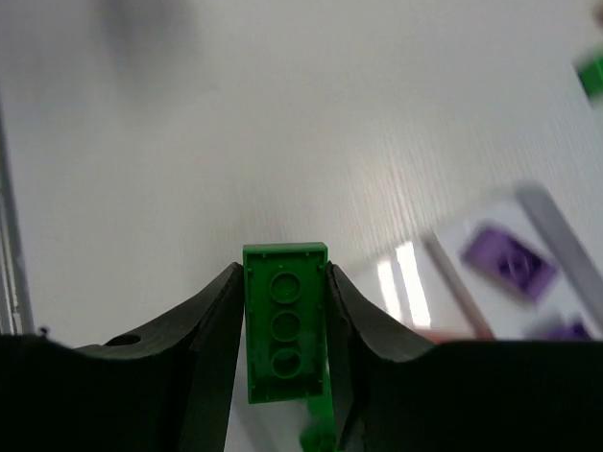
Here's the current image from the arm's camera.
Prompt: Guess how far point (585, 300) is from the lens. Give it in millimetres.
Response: 272 mm

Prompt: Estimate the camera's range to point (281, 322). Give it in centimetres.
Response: 13.8 cm

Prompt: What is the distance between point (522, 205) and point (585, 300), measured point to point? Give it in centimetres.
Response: 8.2 cm

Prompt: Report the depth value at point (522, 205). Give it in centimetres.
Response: 28.4 cm

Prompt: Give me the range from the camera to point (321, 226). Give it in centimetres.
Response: 30.5 cm

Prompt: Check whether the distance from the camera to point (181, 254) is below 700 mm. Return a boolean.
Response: true

